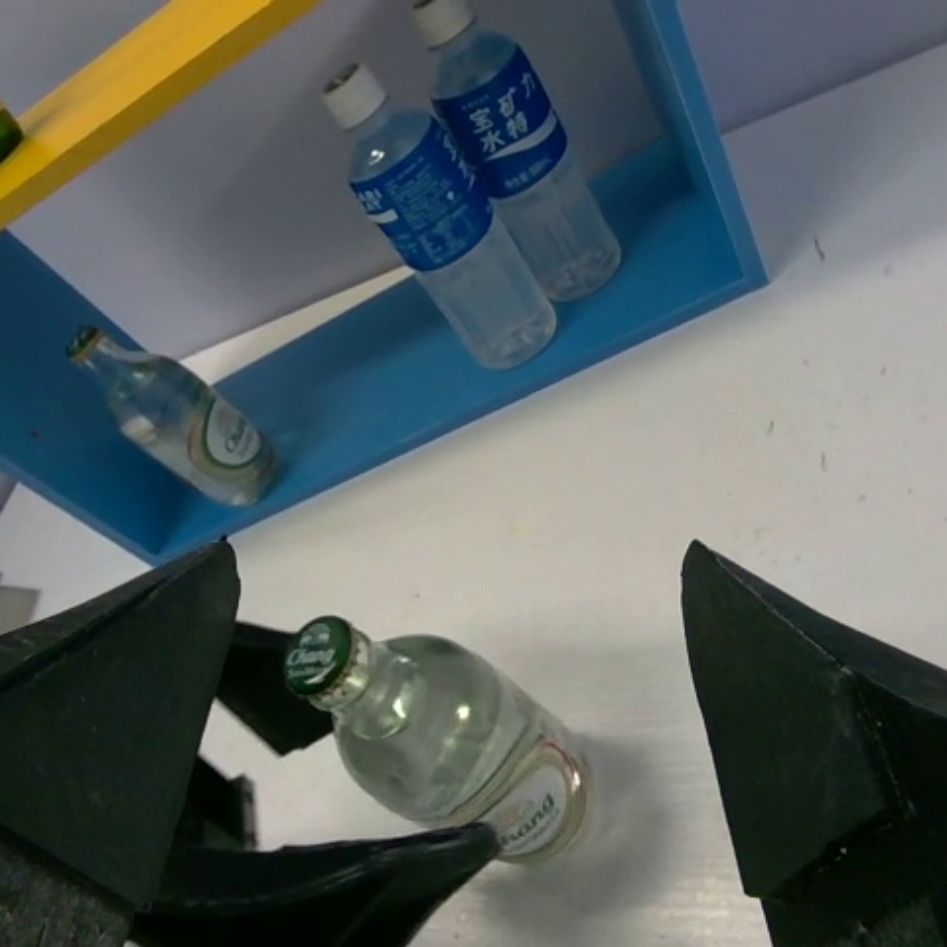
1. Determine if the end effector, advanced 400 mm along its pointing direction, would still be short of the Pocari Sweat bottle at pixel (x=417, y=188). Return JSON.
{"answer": false}
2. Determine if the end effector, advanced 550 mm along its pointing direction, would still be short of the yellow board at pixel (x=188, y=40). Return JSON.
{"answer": false}
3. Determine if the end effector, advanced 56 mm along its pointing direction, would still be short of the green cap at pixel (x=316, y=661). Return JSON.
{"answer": false}
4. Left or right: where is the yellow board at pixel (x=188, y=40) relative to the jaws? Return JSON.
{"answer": "left"}
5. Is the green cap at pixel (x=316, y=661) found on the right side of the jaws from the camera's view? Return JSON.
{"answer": false}
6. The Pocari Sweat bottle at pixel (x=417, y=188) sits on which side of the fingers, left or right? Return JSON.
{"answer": "left"}
